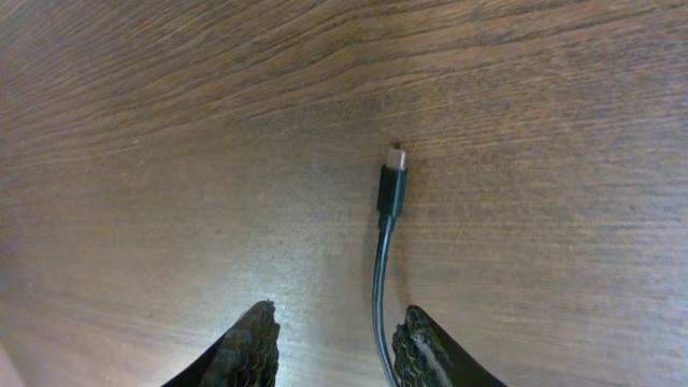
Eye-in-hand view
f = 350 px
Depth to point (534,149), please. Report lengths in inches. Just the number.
4.4
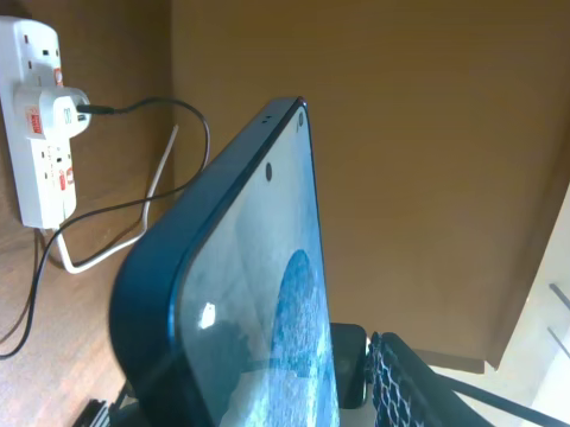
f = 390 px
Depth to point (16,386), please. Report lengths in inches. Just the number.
18.1
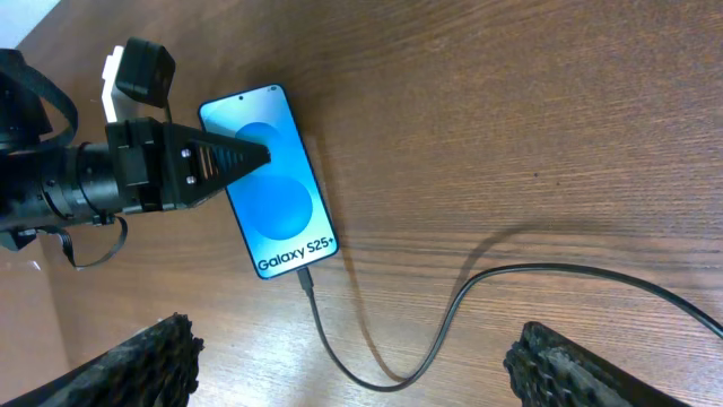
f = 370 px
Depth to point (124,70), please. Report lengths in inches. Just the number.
10.6
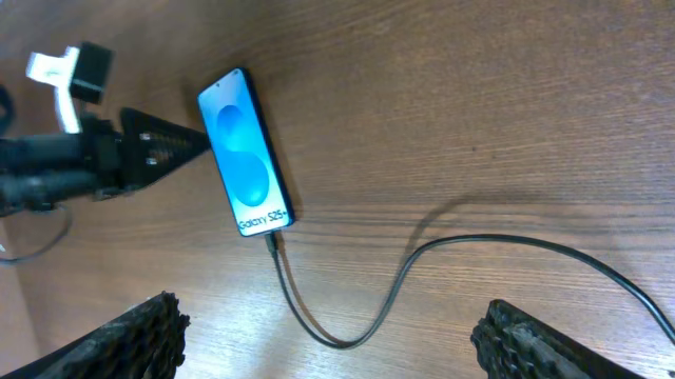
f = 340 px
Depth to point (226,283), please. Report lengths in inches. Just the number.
15.7
